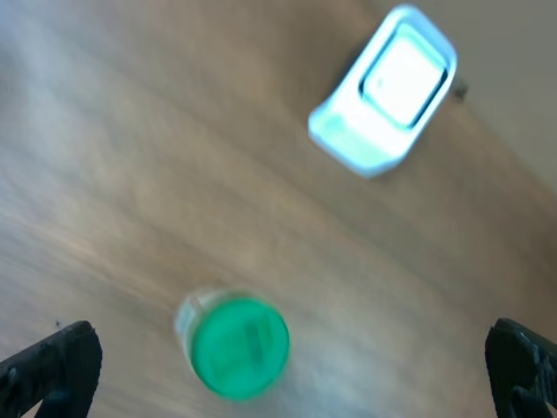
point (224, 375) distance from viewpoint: 24 cm
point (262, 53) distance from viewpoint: 38 cm
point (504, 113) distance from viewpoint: 46 cm
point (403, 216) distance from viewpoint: 42 cm
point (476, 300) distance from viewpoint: 46 cm
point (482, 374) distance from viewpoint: 45 cm
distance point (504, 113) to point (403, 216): 19 cm
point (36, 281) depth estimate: 28 cm
